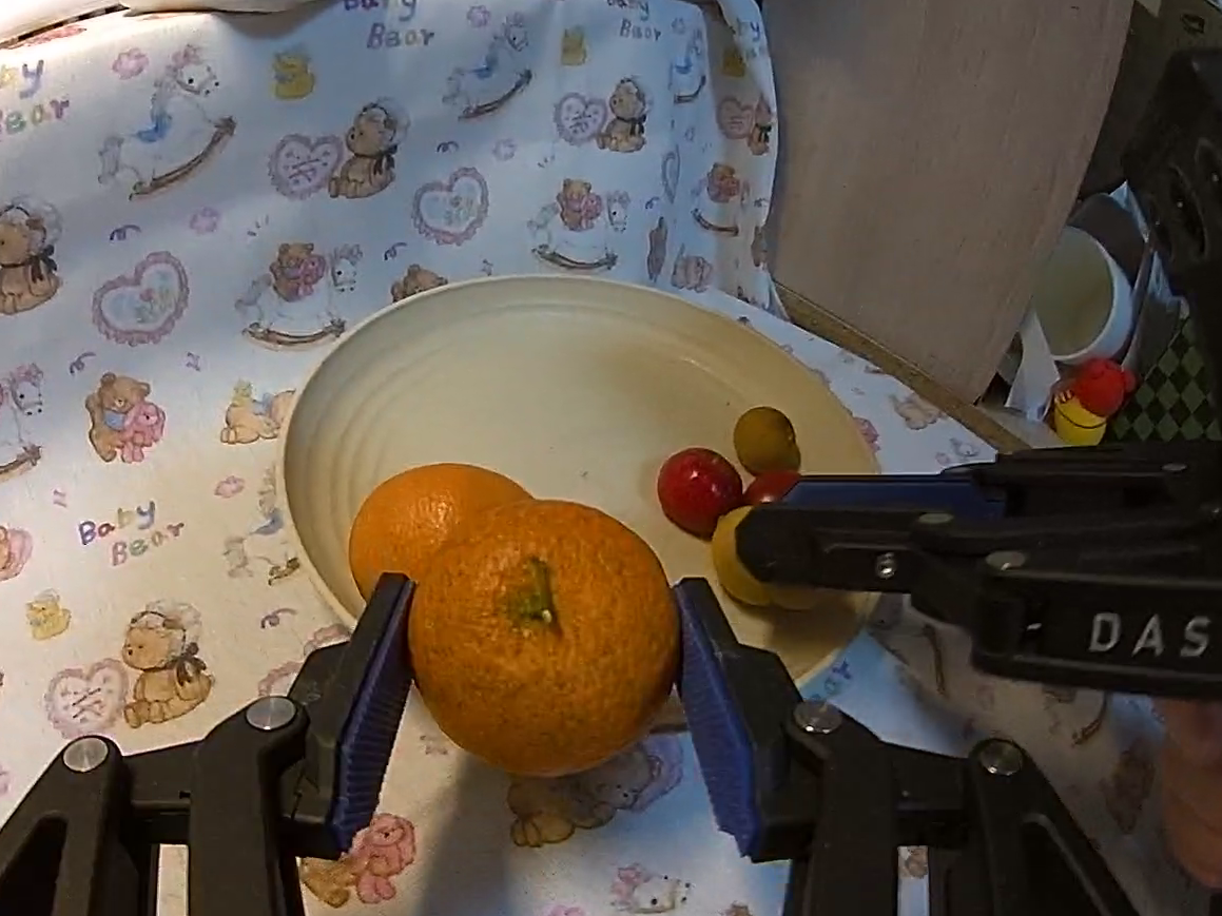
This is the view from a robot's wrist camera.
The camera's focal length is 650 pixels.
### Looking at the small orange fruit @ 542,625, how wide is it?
The small orange fruit @ 542,625: about 0.045 m.

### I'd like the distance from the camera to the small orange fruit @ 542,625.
Depth: 0.096 m.

